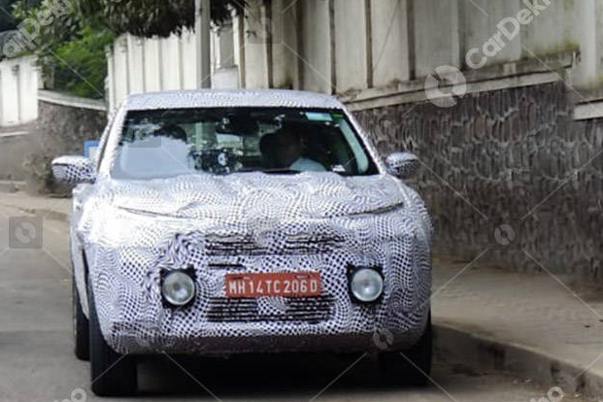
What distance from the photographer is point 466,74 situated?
16.4 m

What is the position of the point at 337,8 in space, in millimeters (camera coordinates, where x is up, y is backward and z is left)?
(2452, -20978, -456)

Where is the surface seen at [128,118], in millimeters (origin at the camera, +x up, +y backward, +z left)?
(515, -10295, 1084)

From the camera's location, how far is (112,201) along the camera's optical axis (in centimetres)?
908

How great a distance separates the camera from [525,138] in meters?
15.0

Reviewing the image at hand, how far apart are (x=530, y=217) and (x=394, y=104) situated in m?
4.07

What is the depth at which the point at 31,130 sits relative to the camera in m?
44.7

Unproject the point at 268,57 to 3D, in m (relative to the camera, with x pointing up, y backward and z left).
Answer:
(2.15, -24.67, 0.50)

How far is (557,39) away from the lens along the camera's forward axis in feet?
47.0

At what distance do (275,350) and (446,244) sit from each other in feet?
28.4

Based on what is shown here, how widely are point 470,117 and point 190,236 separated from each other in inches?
315

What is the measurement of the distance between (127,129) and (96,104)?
31730 millimetres

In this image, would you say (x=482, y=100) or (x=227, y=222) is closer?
(x=227, y=222)

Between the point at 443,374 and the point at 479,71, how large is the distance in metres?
6.41

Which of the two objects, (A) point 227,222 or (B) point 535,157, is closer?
(A) point 227,222

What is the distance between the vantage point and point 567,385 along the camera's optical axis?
9.17m

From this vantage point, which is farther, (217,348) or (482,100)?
(482,100)

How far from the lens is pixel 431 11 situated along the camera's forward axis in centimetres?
1754

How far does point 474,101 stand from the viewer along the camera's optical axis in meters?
16.1

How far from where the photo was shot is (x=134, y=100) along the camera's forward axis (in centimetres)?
1057

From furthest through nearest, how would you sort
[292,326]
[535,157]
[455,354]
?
[535,157] → [455,354] → [292,326]

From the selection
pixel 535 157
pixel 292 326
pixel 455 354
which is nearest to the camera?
pixel 292 326

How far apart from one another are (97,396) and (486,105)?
24.8 feet
